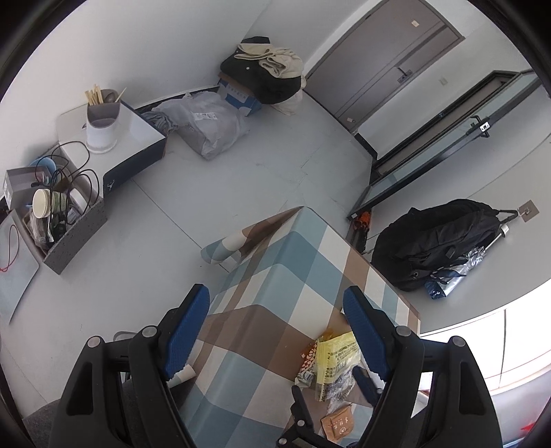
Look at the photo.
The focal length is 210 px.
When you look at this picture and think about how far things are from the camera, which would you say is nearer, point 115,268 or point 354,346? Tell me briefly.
Depth-wise, of point 115,268 and point 354,346, the nearer is point 354,346.

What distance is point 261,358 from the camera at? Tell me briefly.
Measured from the camera, point 261,358 is 20.7 cm away.

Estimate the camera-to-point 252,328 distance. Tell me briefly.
Along the camera's viewing axis, point 252,328 is 21.8 cm out.

